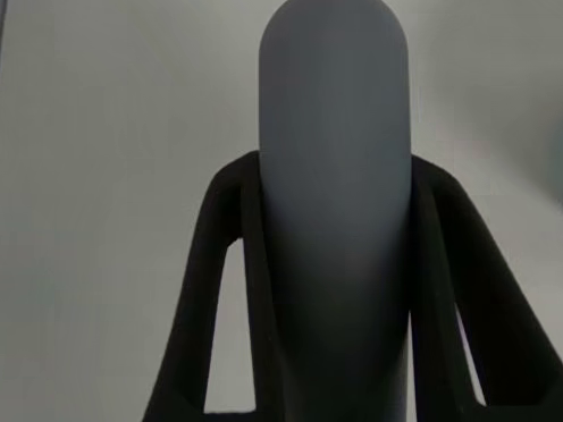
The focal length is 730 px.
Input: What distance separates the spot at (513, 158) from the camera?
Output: 11.2 inches
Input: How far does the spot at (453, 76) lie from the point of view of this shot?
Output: 11.5 inches
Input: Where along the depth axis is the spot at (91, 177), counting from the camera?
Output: 12.6 inches
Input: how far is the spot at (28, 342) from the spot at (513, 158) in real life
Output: 8.7 inches
